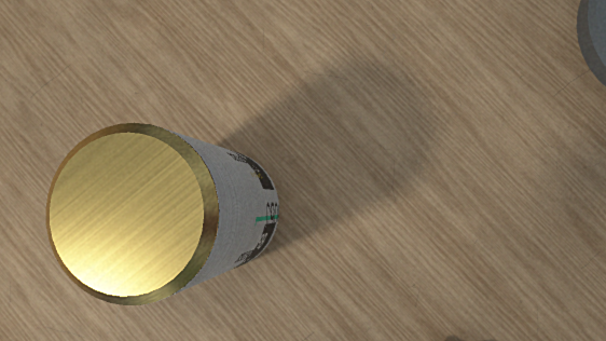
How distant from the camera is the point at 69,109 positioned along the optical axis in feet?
1.117

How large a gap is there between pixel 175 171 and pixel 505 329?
19.7 centimetres

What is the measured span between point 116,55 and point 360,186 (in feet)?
0.534

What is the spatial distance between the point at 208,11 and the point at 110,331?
193 mm

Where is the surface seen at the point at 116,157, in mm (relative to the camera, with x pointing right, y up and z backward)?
(-66, 5, -204)

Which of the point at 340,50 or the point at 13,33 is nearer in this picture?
the point at 340,50

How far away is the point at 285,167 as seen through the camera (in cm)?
31.9

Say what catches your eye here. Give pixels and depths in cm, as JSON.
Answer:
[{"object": "can", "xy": [155, 213], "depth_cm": 20.1}]

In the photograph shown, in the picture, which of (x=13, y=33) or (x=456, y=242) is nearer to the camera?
(x=456, y=242)

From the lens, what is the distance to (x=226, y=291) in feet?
1.051

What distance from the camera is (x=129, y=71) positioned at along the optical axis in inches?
13.24

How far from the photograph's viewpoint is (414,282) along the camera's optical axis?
1.002 feet

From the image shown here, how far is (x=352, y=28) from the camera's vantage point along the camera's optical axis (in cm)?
31.8

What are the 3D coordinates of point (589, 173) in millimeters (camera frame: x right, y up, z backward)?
(149, -1, -295)

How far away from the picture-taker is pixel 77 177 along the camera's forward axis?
20.6cm

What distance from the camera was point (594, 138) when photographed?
296 millimetres

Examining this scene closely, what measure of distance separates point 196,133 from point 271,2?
86 mm
